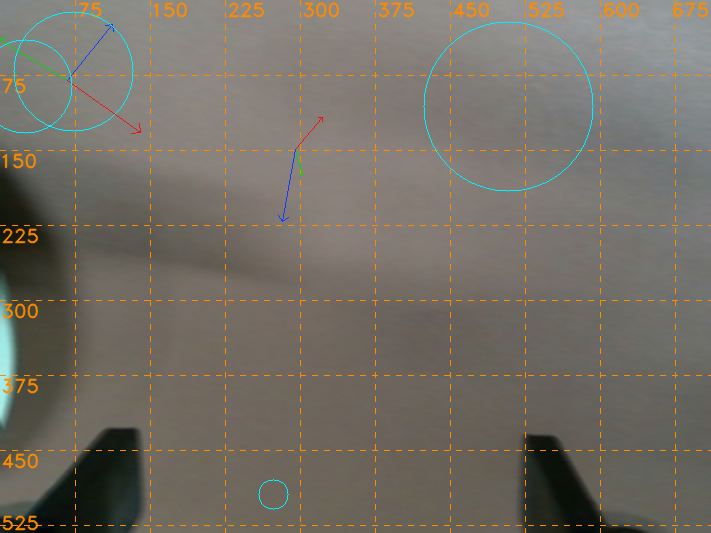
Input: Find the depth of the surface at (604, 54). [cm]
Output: 23.8
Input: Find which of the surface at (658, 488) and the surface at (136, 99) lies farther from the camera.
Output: surface at (658, 488)
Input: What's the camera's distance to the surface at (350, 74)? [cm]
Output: 23.4
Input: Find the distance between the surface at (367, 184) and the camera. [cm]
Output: 25.2
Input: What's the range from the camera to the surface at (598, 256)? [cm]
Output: 27.3
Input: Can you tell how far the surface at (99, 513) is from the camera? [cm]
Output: 13.4
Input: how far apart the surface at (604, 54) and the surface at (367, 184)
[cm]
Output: 10.3
